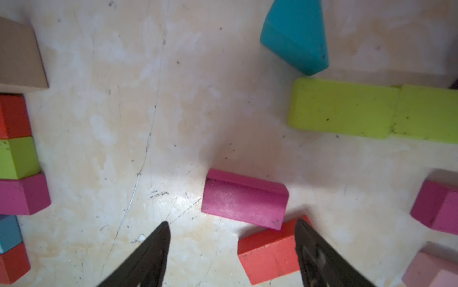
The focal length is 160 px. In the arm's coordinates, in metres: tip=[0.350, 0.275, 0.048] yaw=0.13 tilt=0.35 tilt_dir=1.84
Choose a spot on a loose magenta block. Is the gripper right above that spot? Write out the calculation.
Loose magenta block: at (244, 198)
Where the gripper would land: (232, 212)
Gap right in the picture: about 0.008 m
Gap up in the picture: about 0.010 m
Picture right, in the arm's axes = (cos(yaw), sin(yaw)) = (cos(0.13), sin(0.13)) = (0.992, 0.130)
Picture up, in the arm's axes = (-sin(yaw), cos(yaw)) = (-0.130, 0.992)
Move = gap right * picture right + gap up * picture up = 0.008 * (0.992, 0.130) + 0.010 * (-0.130, 0.992) = (0.007, 0.011) m
New position = tip + move = (0.350, 0.275) + (0.007, 0.011) = (0.357, 0.286) m
Length of the move = sqrt(0.007^2 + 0.011^2) = 0.013 m
Lined up (within 0.02 m)? 0.013 < 0.02, so yes
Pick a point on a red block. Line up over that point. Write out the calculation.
Red block: at (268, 256)
Where the gripper would land: (232, 212)
Gap right in the picture: about 0.027 m
Gap up in the picture: about -0.034 m
Picture right, in the arm's axes = (cos(yaw), sin(yaw)) = (cos(0.13), sin(0.13)) = (0.992, 0.130)
Picture up, in the arm's axes = (-sin(yaw), cos(yaw)) = (-0.130, 0.992)
Move = gap right * picture right + gap up * picture up = 0.027 * (0.992, 0.130) + (-0.034) * (-0.130, 0.992) = (0.031, -0.030) m
New position = tip + move = (0.350, 0.275) + (0.031, -0.030) = (0.381, 0.245) m
Length of the move = sqrt(0.031^2 + (-0.030)^2) = 0.043 m
Lined up before the move (within 0.02 m)? 0.043 >= 0.02, so no
